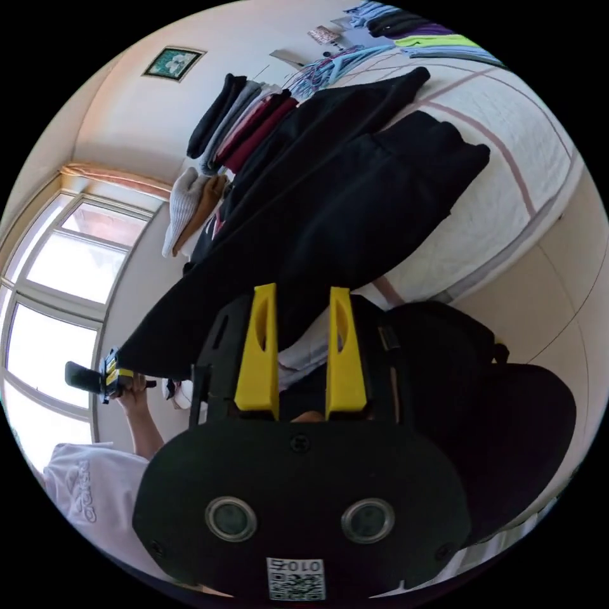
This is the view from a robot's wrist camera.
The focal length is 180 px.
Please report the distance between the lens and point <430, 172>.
Looking through the camera, point <430, 172> is about 2.9 in away.
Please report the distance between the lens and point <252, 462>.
Looking through the camera, point <252, 462> is about 1.5 in away.
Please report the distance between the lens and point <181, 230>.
Looking through the camera, point <181, 230> is about 18.0 in away.
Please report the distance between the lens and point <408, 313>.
Looking through the camera, point <408, 313> is about 5.2 in away.
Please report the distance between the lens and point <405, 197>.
Looking through the camera, point <405, 197> is about 3.5 in away.
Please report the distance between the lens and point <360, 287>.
Looking through the camera, point <360, 287> is about 5.2 in away.
